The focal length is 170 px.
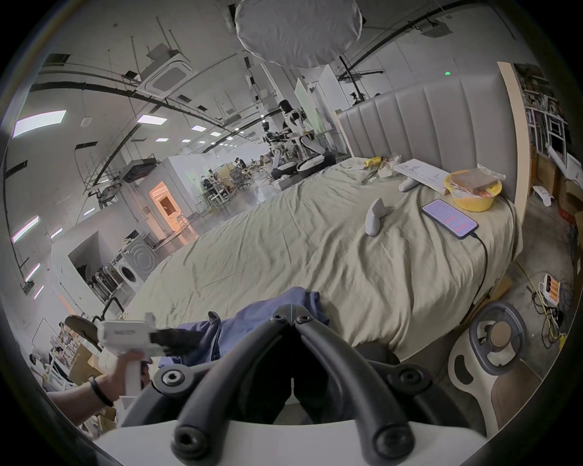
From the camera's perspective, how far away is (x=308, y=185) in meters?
1.023

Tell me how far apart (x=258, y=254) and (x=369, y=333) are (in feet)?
1.472

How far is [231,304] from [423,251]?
0.484m

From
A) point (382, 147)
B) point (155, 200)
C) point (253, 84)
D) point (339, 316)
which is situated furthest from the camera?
point (155, 200)

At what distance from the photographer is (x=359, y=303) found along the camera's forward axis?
0.280m

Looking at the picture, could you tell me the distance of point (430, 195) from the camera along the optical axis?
41.3 centimetres

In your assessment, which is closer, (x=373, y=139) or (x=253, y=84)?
(x=373, y=139)

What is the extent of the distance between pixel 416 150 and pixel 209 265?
1.019 metres

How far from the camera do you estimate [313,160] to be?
286.5 centimetres

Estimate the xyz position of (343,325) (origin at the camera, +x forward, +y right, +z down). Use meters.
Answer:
(0.259, 0.088, 0.157)

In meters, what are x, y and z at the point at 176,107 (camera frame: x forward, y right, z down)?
(3.821, -3.798, -4.150)

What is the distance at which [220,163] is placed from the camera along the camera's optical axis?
6456 mm

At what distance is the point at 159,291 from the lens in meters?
0.723

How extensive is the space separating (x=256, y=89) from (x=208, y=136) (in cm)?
289.5

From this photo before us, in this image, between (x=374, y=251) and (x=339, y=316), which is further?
(x=374, y=251)

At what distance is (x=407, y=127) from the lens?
0.509m

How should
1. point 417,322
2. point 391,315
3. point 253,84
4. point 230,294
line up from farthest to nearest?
point 253,84 → point 230,294 → point 391,315 → point 417,322

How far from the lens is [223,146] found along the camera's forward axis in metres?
6.422

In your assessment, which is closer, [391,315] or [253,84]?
[391,315]

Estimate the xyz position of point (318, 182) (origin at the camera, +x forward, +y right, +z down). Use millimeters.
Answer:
(989, 159, -302)

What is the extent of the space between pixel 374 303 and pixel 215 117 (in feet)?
28.233

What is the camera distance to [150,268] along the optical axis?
7.246 ft

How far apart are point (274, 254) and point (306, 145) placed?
2.770 metres
